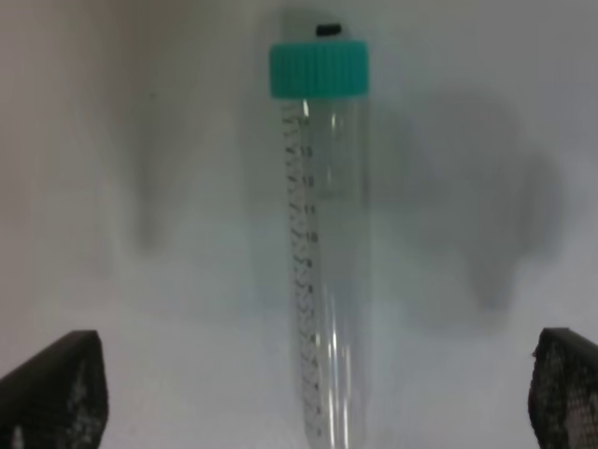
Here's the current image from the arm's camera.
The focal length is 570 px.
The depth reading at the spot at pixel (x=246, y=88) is 14.0 cm.
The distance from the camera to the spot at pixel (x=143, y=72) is 14.0 cm.
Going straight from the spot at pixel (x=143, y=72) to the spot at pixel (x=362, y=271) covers 7.5 cm.
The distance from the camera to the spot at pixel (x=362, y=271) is 15.1 cm.
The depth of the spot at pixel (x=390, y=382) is 15.9 cm.
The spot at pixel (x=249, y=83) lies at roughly 14.0 cm from the camera.
